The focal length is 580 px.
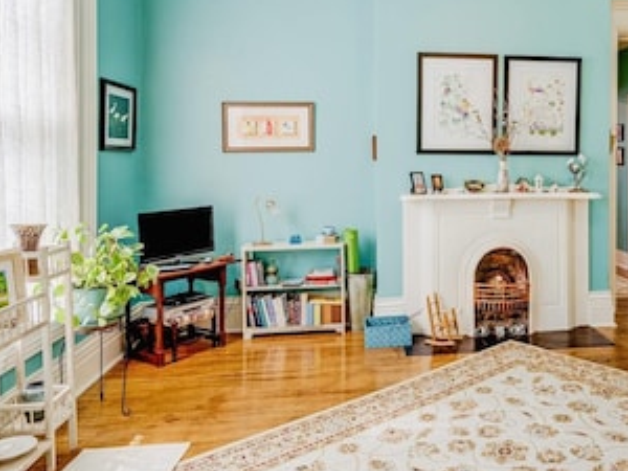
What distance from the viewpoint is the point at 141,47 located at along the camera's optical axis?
447 centimetres

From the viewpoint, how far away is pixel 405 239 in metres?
4.15

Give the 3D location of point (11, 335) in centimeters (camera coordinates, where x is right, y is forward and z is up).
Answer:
(-107, 253, -35)

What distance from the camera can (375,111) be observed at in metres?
4.18

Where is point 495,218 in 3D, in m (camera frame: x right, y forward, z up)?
(1.29, 3.97, 0.11)

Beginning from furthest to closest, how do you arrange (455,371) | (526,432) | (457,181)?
(457,181)
(455,371)
(526,432)

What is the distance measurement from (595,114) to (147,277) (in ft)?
10.3

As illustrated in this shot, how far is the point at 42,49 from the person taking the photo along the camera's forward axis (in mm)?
3164

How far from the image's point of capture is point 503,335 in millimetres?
4020

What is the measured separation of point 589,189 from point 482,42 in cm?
134

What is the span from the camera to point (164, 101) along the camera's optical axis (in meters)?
4.53

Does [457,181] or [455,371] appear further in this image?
[457,181]

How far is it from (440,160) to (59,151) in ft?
7.54

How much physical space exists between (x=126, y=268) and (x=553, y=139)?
287cm

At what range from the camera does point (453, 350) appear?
385 cm

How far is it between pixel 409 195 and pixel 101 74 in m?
2.07

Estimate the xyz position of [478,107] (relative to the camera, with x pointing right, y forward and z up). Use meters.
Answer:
(1.18, 3.97, 0.91)

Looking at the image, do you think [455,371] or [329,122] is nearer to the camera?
[455,371]

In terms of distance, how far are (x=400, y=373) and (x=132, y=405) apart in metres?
1.41

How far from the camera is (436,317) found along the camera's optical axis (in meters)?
3.99

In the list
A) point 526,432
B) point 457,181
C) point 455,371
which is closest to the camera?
point 526,432

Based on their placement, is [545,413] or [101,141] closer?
[545,413]

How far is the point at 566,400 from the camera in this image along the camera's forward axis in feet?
9.51
